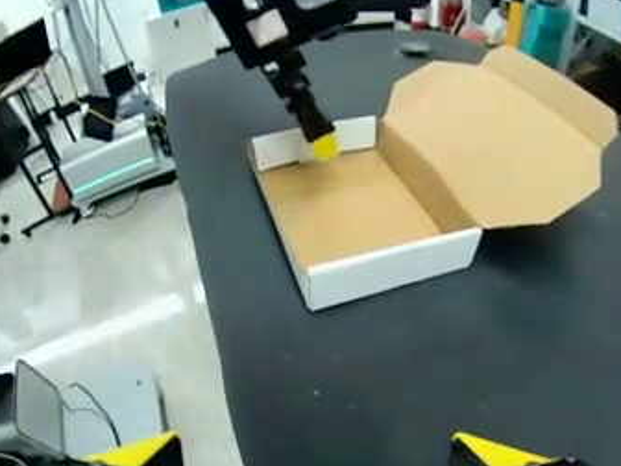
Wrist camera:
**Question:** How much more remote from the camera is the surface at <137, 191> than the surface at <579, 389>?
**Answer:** About 155.7 cm

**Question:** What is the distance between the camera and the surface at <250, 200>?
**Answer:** About 39.1 cm

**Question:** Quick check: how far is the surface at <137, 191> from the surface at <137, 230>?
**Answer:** About 29.9 cm

